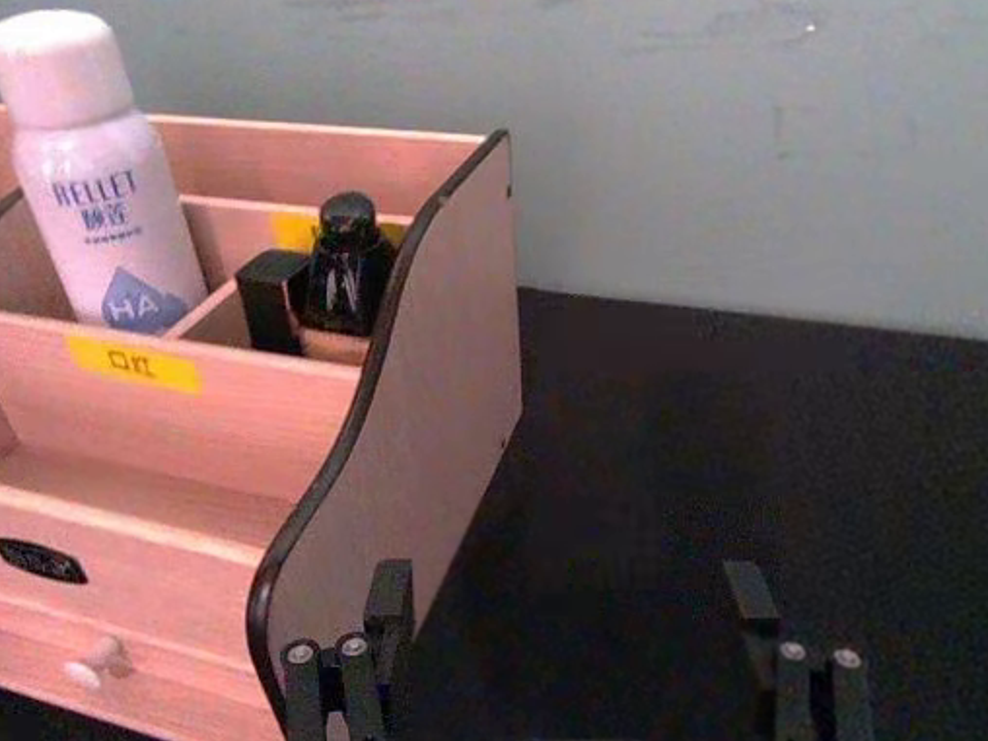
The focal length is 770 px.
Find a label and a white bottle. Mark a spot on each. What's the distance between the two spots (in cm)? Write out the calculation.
Label: at (133, 364), depth: about 24.4 cm
White bottle: at (90, 156), depth: about 23.1 cm
Offset in the image plane: about 6.4 cm
Depth offset = 24.4 - 23.1 = 1.3 cm
Straight-line distance = sqrt(offset in the image plane^2 + depth offset^2) = sqrt(6.4^2 + 1.3^2) = 6.5 cm
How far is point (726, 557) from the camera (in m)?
0.292
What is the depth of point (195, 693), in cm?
24.3
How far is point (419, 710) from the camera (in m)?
0.244
